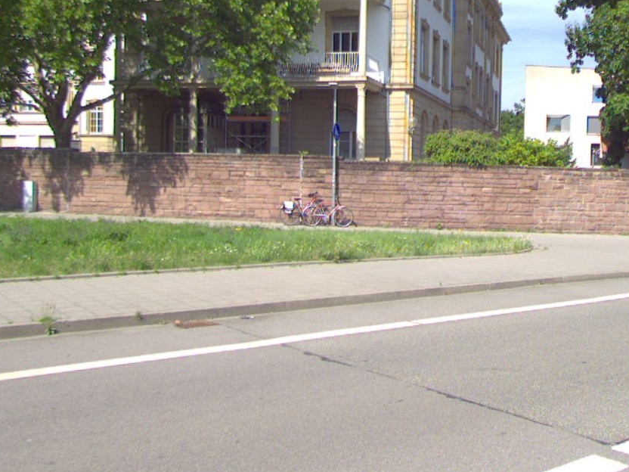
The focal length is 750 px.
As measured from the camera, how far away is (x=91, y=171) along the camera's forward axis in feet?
93.2

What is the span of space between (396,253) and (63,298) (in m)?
7.36

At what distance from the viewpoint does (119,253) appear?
13.3 metres

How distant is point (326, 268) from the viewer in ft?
43.4

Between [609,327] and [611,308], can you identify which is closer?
[609,327]

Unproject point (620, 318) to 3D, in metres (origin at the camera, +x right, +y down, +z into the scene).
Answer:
(3.89, 1.01, 9.27)

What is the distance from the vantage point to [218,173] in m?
26.6

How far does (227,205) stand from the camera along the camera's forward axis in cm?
2660

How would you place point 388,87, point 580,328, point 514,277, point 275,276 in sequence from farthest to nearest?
point 388,87 > point 514,277 > point 275,276 > point 580,328

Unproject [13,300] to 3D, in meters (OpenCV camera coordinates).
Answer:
(-3.62, 0.74, 9.56)

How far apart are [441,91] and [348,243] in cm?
2985

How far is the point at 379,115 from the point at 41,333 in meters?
30.7

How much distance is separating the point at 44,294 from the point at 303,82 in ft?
89.1

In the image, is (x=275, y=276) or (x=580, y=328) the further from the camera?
(x=275, y=276)

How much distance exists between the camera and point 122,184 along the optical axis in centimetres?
2804

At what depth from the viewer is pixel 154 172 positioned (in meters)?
27.5

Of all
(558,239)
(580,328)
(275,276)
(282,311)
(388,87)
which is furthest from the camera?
(388,87)

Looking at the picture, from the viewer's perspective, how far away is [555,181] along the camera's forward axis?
2530 centimetres

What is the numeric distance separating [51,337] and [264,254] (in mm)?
5734

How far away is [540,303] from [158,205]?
19.2 meters

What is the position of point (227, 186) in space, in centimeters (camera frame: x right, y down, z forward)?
(-296, -168, 2653)

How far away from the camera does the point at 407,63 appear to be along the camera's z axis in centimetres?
3701

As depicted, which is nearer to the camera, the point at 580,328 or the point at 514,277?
the point at 580,328
